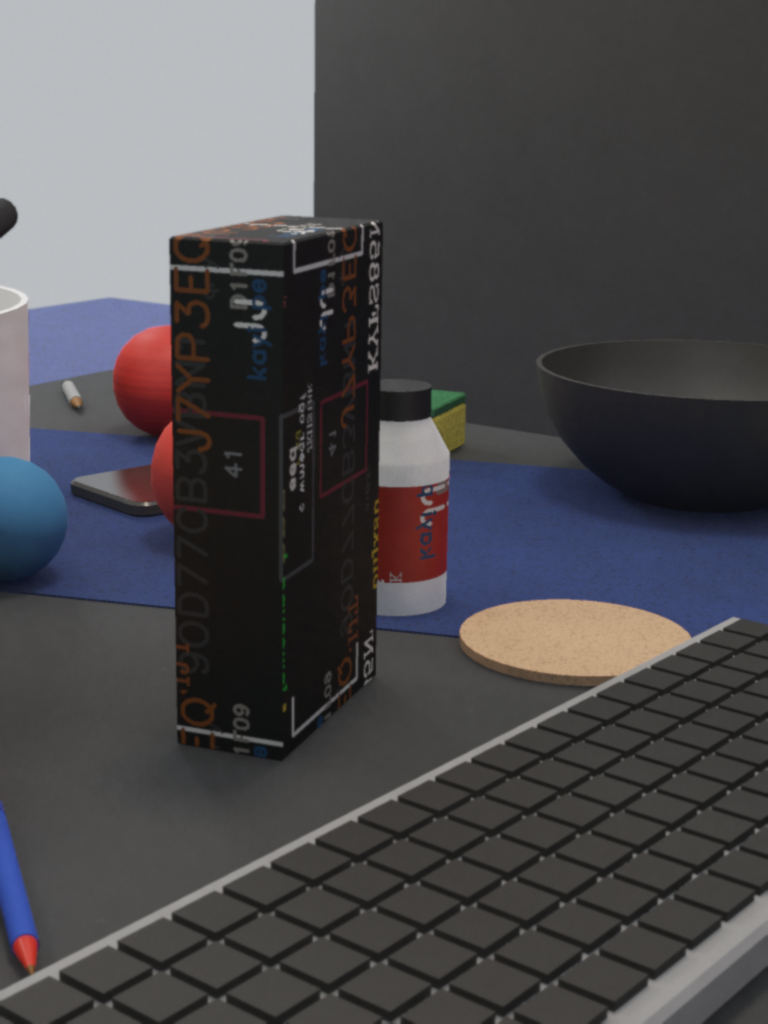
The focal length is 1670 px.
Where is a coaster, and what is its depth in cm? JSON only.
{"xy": [567, 640], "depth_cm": 68.8}
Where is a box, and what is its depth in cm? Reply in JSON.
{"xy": [274, 476], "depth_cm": 55.0}
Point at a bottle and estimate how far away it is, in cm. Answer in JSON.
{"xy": [411, 502], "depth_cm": 71.5}
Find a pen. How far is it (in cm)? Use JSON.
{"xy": [71, 394], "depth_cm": 115.6}
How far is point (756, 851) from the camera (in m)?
0.477
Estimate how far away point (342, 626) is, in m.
0.616
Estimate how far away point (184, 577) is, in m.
0.572
